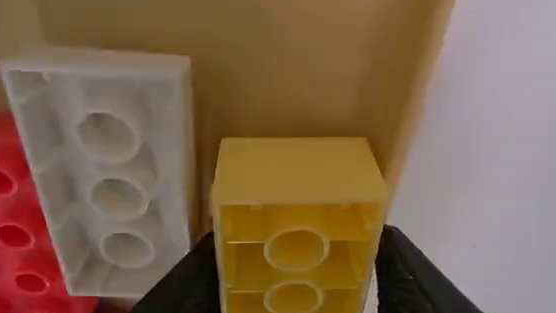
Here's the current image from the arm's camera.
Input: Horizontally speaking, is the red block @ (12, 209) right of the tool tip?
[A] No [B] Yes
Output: A
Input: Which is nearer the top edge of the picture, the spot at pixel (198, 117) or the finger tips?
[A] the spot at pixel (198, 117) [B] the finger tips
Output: A
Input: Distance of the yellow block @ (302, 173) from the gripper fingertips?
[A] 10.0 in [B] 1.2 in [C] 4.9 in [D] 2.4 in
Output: B
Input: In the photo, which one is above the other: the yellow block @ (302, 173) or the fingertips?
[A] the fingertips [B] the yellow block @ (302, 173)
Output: B
